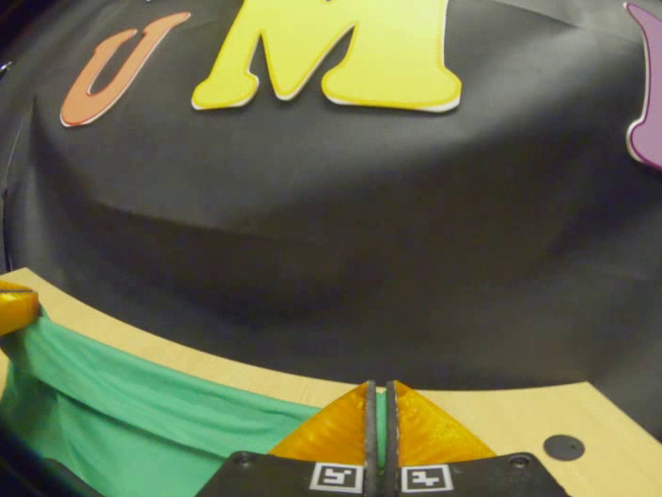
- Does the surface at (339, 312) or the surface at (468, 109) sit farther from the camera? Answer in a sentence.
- Of the surface at (339, 312) and the surface at (468, 109), the more remote from the camera is the surface at (339, 312).
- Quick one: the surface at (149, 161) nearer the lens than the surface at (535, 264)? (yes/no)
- no
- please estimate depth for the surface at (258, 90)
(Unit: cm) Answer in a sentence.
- The distance between the lens and the surface at (258, 90) is 30.3 cm.
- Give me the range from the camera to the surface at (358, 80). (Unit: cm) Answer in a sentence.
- The surface at (358, 80) lies at roughly 27.1 cm from the camera.
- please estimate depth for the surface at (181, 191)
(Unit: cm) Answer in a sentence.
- In camera coordinates, the surface at (181, 191) has a depth of 34.2 cm.
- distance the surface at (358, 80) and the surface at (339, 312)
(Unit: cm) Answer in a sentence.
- In the real scene, the surface at (358, 80) and the surface at (339, 312) are separated by 29.4 cm, point to point.
